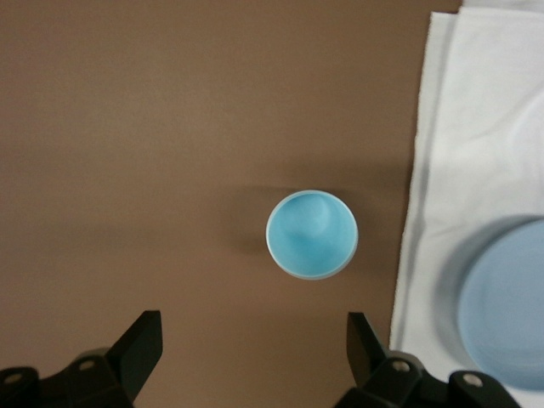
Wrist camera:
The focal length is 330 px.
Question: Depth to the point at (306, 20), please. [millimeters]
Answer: Approximately 324 mm

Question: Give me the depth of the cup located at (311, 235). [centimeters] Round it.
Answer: Approximately 36 cm

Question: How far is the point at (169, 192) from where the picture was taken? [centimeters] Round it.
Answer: Approximately 36 cm

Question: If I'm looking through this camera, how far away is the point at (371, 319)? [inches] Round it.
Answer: Approximately 15 in

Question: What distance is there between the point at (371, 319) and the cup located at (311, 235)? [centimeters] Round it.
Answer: Approximately 12 cm

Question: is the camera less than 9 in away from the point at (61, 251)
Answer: No

